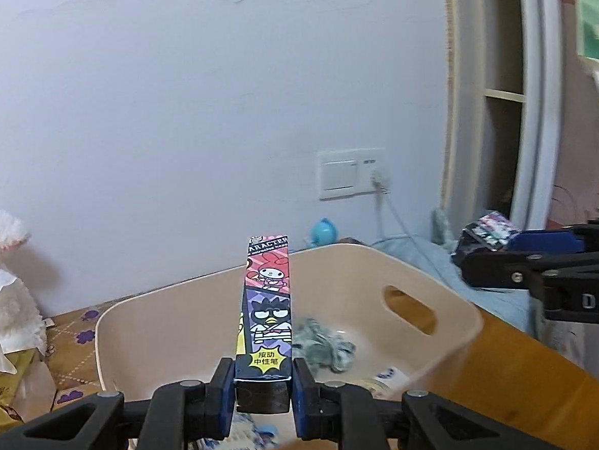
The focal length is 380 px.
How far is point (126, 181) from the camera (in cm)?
51.0
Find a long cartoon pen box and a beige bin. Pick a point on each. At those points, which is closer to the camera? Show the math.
Long cartoon pen box: at (264, 333), depth ≈ 15.3 cm
Beige bin: at (168, 335), depth ≈ 35.1 cm
Depths: 15.3 < 35.1
Closer: long cartoon pen box
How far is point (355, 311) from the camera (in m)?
0.444
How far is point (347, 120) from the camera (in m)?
0.655
